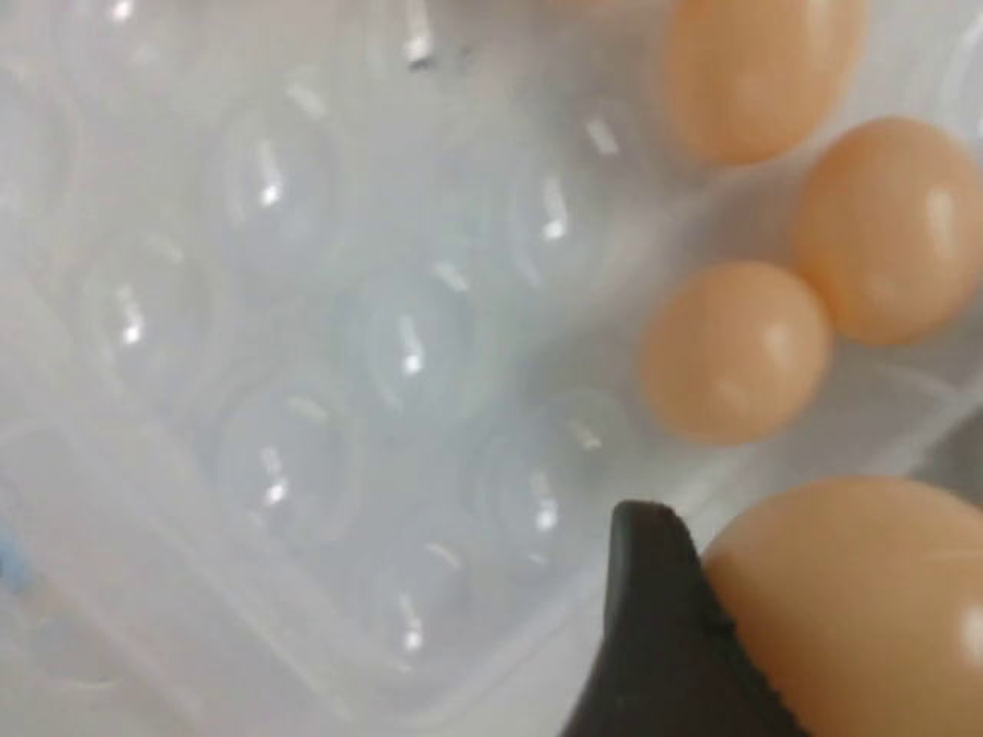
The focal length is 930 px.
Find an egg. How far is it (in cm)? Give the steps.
Position in the image: (734, 349)
Endpoints: (665, 424), (805, 284)
Size in the image = sqrt((805 - 665)^2 + (424 - 284)^2) = 198 px
Physical size ≈ 4.5 cm
Depth = focal length * physical size / size in the image = 930 * 4.5 / 198 = 21.1 cm
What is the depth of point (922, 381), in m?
0.255
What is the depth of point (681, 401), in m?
0.218
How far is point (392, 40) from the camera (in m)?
0.244
